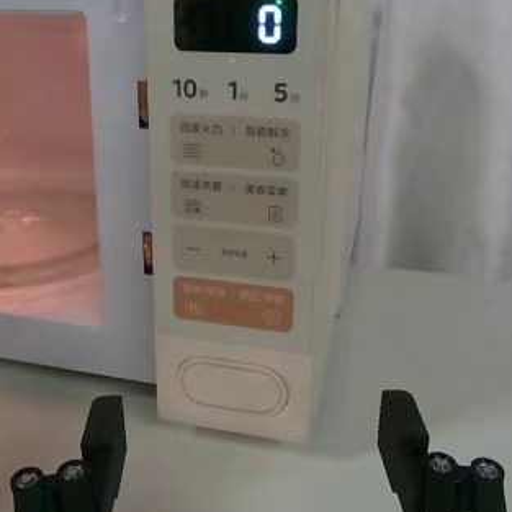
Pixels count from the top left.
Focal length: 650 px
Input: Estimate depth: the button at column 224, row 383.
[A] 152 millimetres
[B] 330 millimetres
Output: B
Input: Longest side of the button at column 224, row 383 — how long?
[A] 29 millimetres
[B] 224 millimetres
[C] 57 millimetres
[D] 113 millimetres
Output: C
